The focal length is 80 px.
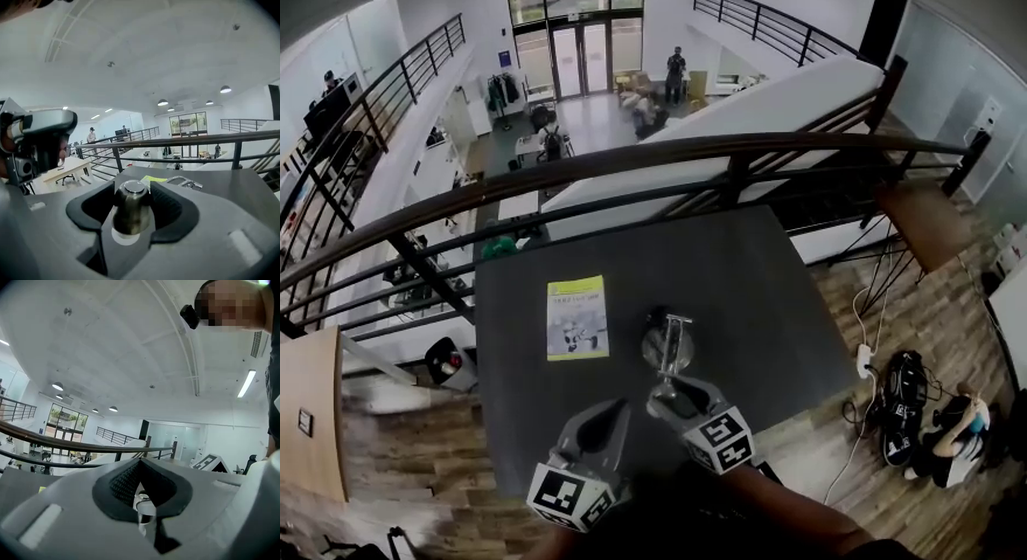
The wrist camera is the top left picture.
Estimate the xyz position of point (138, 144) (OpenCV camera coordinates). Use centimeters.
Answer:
(-2.2, 5.5, 96.7)

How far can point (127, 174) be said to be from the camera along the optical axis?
78.4cm

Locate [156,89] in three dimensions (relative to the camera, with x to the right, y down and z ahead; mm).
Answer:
(1087, -3155, 4685)

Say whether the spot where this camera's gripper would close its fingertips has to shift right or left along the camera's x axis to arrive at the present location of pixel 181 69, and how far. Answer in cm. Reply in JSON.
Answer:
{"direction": "right", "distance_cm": 205.3}

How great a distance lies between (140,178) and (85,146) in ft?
5.17

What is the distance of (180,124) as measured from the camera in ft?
24.16

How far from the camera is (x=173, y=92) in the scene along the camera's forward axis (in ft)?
17.16

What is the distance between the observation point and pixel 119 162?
120.0cm

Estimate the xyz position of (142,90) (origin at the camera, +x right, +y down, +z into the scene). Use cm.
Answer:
(19.1, -302.1, 460.9)

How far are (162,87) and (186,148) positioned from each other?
6169 millimetres

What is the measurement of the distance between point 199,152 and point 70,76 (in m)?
10.11

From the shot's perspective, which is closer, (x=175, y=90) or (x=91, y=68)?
(x=91, y=68)

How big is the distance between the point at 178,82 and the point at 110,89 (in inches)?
151.03

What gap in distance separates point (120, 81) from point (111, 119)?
314.4cm

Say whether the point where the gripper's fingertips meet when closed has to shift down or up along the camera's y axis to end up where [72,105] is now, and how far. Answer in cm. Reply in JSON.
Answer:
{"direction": "up", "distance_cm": 104.6}

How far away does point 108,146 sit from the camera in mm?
1215

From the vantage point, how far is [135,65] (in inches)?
103.76

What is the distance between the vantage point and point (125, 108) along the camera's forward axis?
148.70 inches

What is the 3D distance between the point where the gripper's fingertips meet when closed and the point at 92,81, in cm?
326.9

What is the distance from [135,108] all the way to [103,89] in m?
2.24

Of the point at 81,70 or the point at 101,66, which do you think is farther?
the point at 101,66

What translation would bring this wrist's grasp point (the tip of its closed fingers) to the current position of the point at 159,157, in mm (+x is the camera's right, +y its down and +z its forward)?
(2155, 1835, 8534)

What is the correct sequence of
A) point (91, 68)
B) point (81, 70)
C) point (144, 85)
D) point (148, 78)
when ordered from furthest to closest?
point (144, 85) → point (148, 78) → point (91, 68) → point (81, 70)

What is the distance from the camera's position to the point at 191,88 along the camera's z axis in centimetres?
463.0

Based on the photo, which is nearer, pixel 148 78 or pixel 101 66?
pixel 101 66

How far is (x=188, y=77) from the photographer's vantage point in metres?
3.58

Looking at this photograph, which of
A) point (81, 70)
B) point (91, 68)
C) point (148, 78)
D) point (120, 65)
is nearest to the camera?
point (81, 70)
